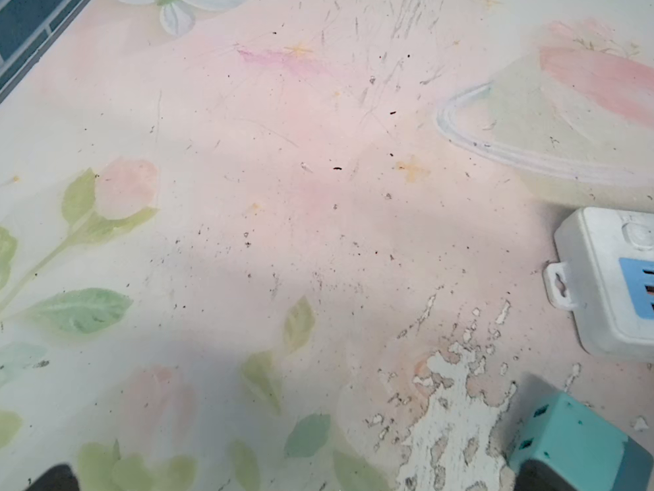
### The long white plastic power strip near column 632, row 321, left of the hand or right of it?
Right.

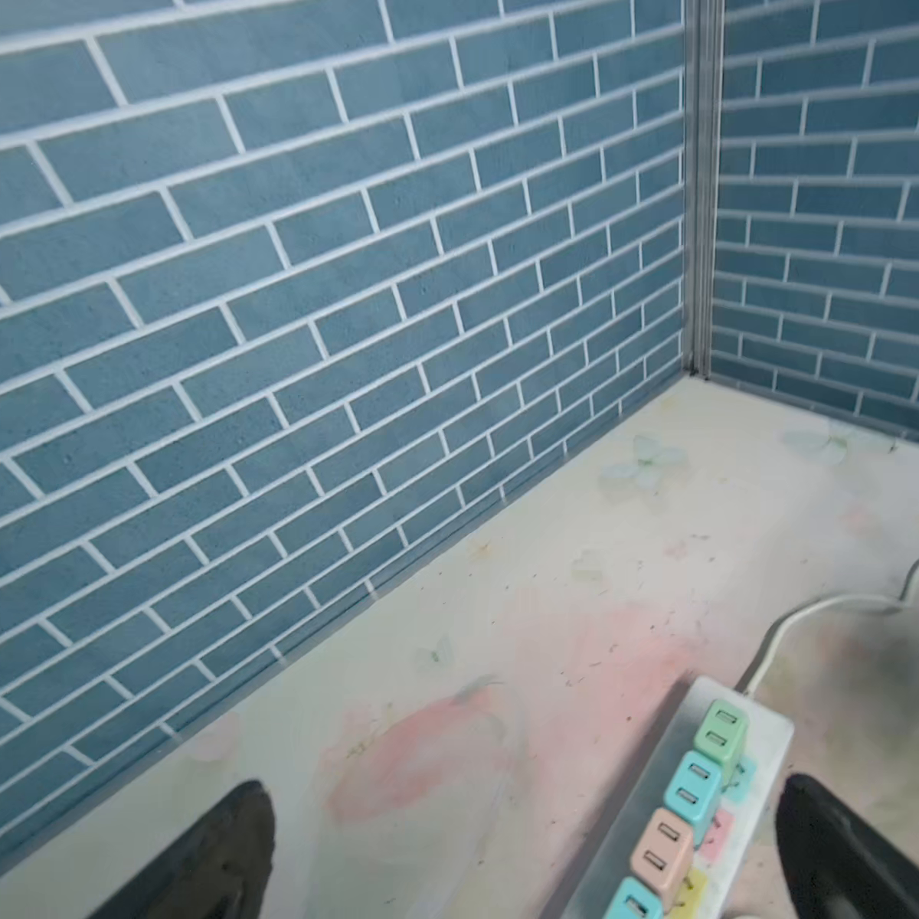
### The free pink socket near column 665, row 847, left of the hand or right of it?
Right.

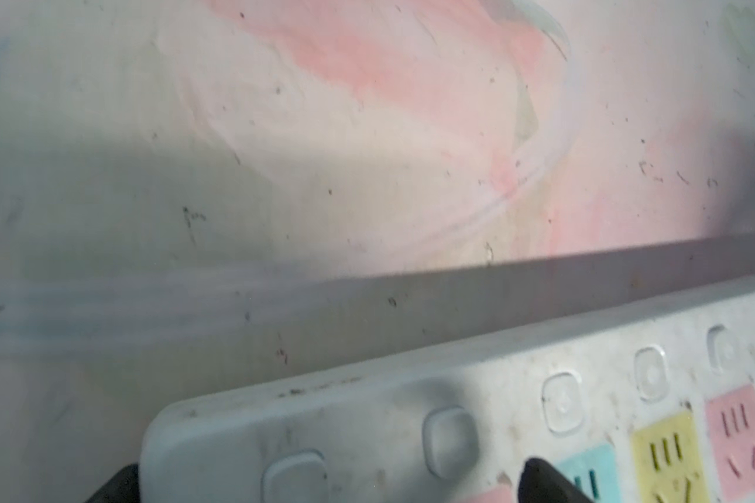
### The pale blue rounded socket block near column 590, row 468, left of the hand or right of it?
Right.

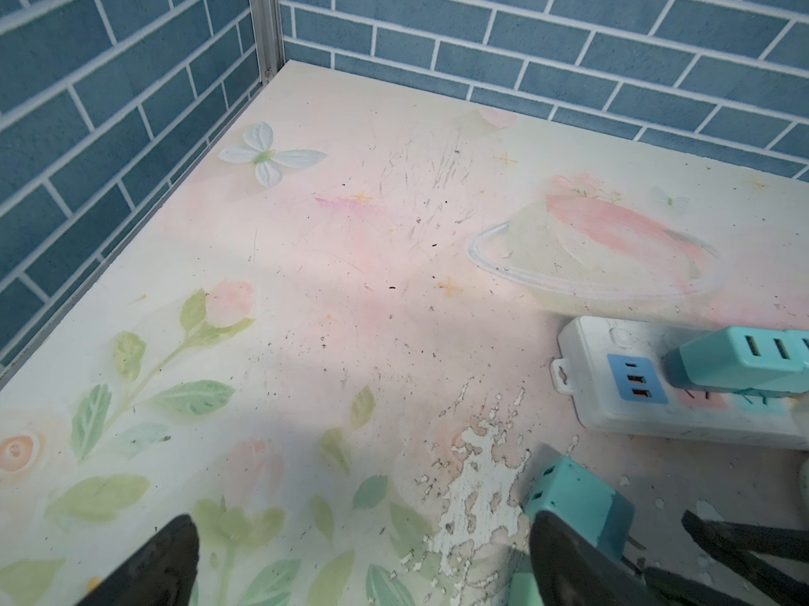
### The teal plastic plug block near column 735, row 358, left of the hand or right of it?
Right.

